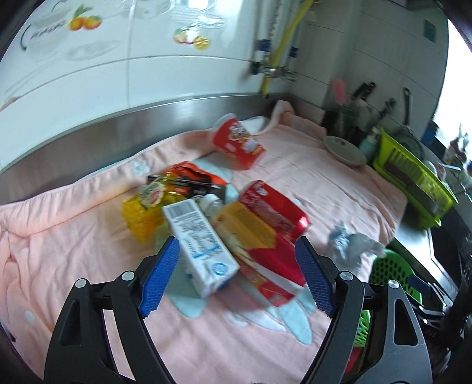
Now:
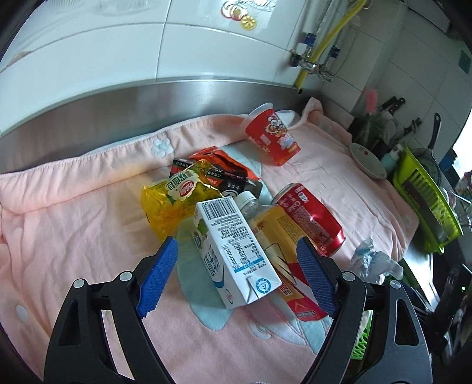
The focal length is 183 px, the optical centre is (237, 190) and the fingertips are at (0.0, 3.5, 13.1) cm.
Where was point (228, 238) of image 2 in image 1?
[188, 232]
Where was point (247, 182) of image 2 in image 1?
[212, 187]
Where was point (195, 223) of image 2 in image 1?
[166, 225]
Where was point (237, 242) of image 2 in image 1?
[196, 234]
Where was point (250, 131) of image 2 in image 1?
[217, 142]
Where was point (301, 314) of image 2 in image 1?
[273, 299]
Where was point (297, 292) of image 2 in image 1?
[261, 277]
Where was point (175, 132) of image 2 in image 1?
[150, 153]
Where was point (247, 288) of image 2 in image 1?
[205, 271]
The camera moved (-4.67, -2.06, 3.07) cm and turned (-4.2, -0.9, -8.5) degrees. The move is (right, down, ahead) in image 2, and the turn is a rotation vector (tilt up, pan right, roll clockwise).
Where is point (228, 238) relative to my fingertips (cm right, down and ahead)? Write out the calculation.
Match in image 1: (188, 232)
Lens distortion: small
With the camera's turn undone = (188, 232) rotated by (4.2, 0.9, 8.5) degrees = (187, 211)
Disparity in x = 187 − 228 = -41 px
Pixels from centre = 187 − 237 = -50 px
Depth = (focal length × move right − pixels from centre × move ahead) / disparity = (183 × (-4.67) − (-50) × 3.07) / (-41) = (-854.61 − (-153.5)) / (-41) = -701.11 / (-41) = 17.1 cm
Right of the camera = (x − centre x) × depth / focal length = (228 − 237) × 17.1 / 183 = -0.8 cm
Down from the camera = (y − centre y) × depth / focal length = (238 − 190) × 17.1 / 183 = 4.5 cm
From the fingertips = (right, down, depth) − fingertips = (-0.8, 4.5, 17.1) − (0.0, 3.5, 13.1) = (-0.8, 1.0, 4.0) cm
Between the fingers? no
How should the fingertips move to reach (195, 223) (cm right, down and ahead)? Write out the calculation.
Match in image 1: (166, 225)
Lens distortion: too large to triangulate
Estimated depth ≈ 18.9 cm
Right of the camera ≈ -4.5 cm
Down from the camera ≈ 3.5 cm
From the fingertips = (right, down, depth) − fingertips = (-4.5, 3.5, 18.9) − (0.0, 3.5, 13.1) = (-4.5, 0.0, 5.8) cm
Between the fingers? no
